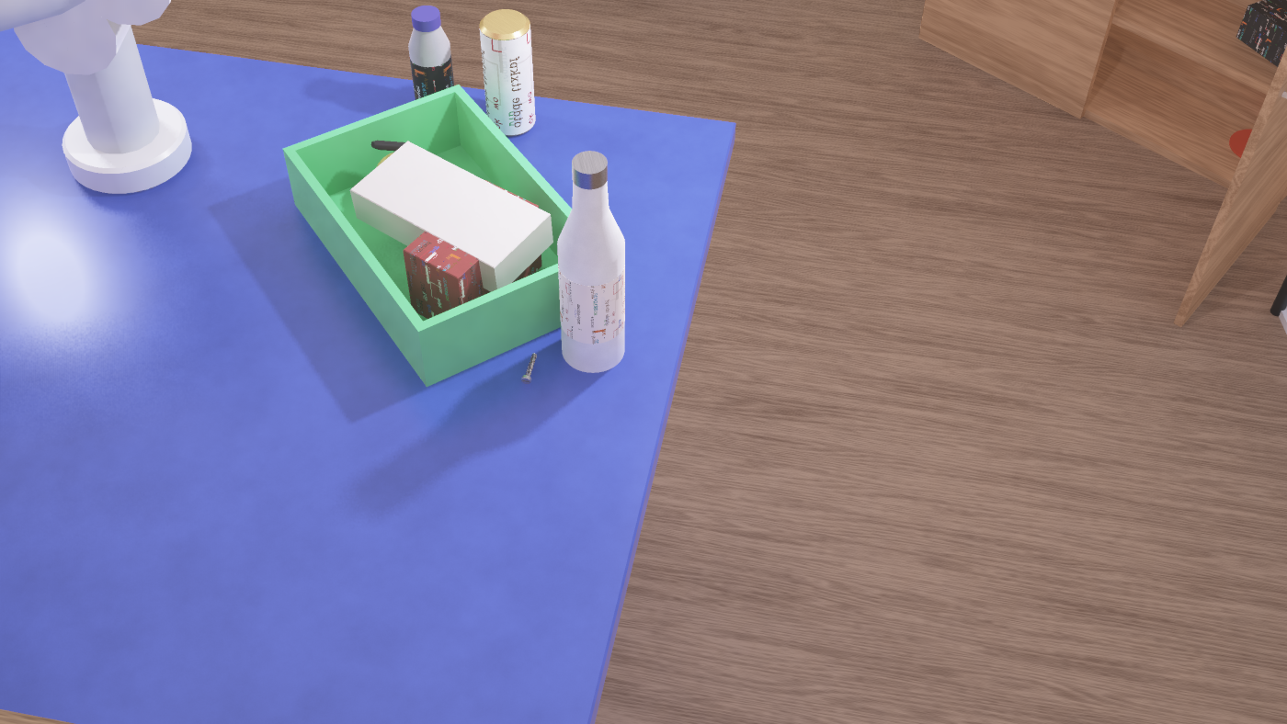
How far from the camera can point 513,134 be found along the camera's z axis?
1593mm

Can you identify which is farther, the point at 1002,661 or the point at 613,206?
the point at 1002,661

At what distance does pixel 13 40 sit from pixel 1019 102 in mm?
1763

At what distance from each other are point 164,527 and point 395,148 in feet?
1.52

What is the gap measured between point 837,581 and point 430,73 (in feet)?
2.95

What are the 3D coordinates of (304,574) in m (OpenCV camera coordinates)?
(-0.282, 0.177, 1.211)

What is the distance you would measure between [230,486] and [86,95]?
1.531 ft

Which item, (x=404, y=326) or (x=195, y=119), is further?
(x=195, y=119)

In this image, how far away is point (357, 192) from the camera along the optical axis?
4.606 ft

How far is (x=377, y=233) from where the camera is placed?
1.49 meters

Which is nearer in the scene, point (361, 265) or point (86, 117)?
point (361, 265)

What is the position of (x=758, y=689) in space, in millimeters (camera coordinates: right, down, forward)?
(149, 424, 1882)

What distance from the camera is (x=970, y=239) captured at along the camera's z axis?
8.076ft

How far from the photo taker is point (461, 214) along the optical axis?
138.2 cm

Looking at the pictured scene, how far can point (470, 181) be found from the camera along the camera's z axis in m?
1.41

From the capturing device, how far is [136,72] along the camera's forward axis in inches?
58.08

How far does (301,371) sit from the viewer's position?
1.36m

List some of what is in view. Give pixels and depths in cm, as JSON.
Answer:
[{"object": "box", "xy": [453, 212], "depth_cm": 138.4}, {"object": "can", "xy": [507, 71], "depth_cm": 153.0}]
